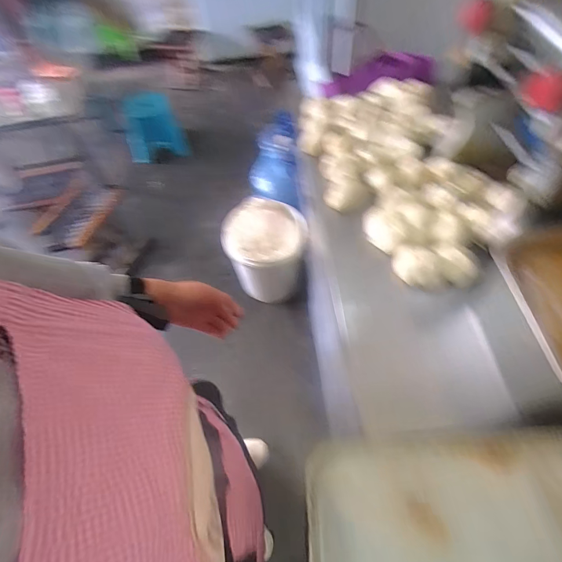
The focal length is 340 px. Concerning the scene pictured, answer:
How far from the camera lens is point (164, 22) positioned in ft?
6.914

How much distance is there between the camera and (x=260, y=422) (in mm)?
1276

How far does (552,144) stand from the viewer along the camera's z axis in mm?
431

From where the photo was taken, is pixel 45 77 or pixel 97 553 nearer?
pixel 97 553

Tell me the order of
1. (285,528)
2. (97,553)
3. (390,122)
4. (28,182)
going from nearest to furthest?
(97,553), (390,122), (285,528), (28,182)

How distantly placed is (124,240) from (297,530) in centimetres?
148.0

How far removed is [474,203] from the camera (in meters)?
0.666

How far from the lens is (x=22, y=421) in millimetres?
168

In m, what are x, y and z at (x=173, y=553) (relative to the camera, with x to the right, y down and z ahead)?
(-0.064, 0.162, 0.200)

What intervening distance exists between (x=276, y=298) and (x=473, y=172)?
90.0 centimetres

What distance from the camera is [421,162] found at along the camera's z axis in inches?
28.40

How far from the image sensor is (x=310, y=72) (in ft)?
7.344

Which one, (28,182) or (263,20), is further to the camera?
(263,20)

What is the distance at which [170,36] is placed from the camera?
219.4 cm

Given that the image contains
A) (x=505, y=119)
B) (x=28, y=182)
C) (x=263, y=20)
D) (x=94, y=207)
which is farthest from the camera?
(x=263, y=20)

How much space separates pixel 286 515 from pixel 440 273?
37.49 inches

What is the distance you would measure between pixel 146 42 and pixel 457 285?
247.0cm

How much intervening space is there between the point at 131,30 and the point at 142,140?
747 millimetres

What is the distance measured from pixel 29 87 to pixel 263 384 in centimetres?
171.3

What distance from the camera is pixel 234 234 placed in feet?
4.273

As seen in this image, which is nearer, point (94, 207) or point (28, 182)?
point (94, 207)

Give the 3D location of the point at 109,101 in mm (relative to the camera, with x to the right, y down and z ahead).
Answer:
(-972, -1017, 1899)

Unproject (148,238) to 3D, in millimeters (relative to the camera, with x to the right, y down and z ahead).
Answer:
(-709, -224, 1791)
